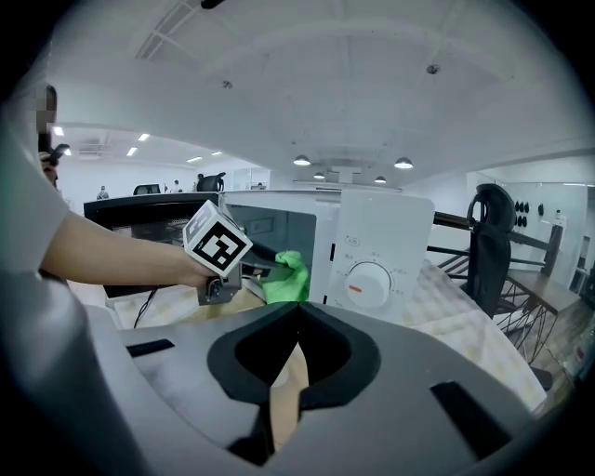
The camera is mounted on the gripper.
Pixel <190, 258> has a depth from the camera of 6 inches.
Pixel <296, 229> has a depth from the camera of 22 inches.
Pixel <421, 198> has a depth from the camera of 3 inches.
